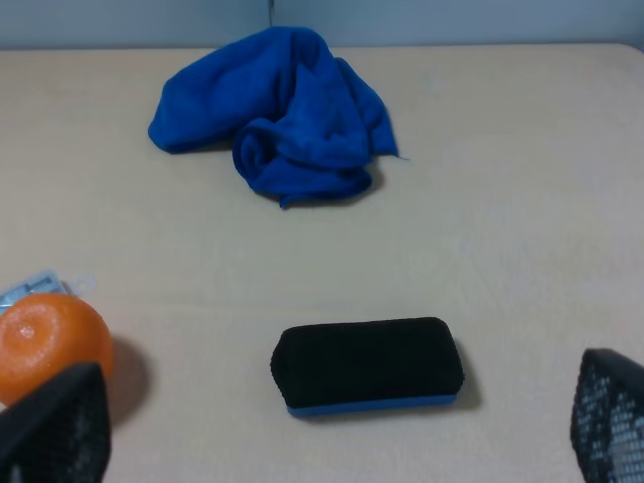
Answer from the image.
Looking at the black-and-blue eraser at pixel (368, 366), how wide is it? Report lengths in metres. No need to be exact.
0.06
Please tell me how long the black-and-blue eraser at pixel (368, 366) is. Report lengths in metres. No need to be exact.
0.12
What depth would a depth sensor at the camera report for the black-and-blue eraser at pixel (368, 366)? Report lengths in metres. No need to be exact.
0.39
